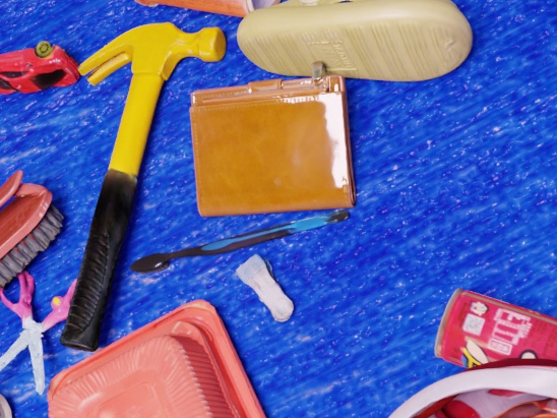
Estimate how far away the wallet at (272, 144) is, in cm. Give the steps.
Opposite edges: (192, 141), (350, 141)
True span ~ 12.7 cm
Span in pixels = 350 - 192 = 158 px
Focal length ~ 930 px
Distance from the camera = focal length * true span / span in pixels = 930 * 12.7 / 158 = 74.8 cm
